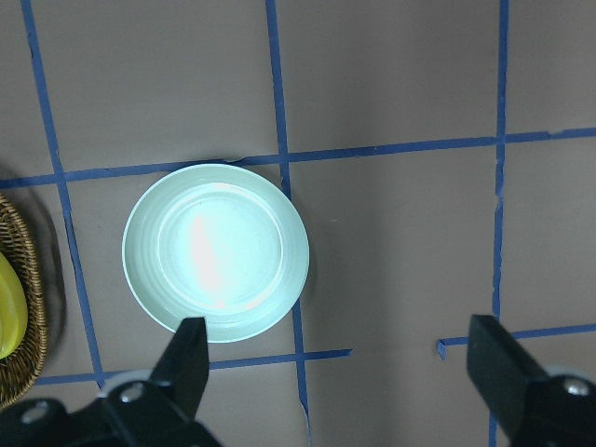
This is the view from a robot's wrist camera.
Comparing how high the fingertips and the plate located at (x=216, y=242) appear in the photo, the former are lower.
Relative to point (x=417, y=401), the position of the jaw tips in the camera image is higher.
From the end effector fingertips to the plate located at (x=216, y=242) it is 342 mm.
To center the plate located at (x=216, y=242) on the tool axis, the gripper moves 117 mm left and 51 mm down.
